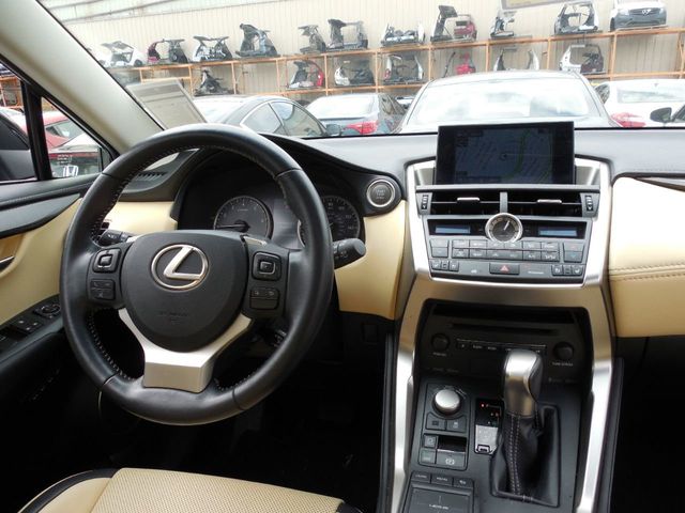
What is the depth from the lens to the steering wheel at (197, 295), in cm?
63.1
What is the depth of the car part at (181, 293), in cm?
63.1
